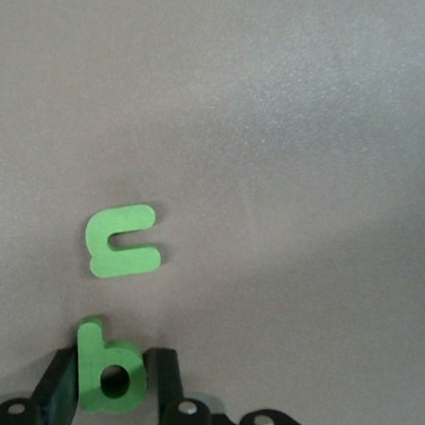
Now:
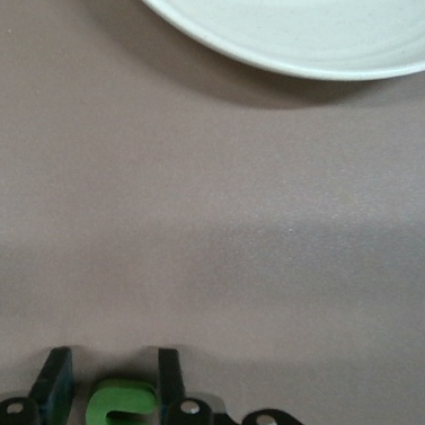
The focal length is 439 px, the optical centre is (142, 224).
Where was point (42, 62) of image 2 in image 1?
out of view
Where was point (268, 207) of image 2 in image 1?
out of view
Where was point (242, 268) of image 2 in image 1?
[208, 57]
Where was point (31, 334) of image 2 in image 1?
[9, 185]
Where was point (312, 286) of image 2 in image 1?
[287, 56]
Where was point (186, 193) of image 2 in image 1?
out of view
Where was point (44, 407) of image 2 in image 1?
on the gripper
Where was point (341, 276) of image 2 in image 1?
[315, 37]
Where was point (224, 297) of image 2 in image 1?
[197, 92]
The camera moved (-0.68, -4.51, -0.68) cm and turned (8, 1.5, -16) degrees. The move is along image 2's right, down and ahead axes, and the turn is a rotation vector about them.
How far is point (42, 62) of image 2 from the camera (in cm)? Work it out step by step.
Same point in image 1: out of view, so can't triangulate
Depth ≈ 16.4 cm
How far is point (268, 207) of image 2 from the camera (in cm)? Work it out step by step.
Same point in image 1: out of view, so can't triangulate
Depth ≈ 16.6 cm
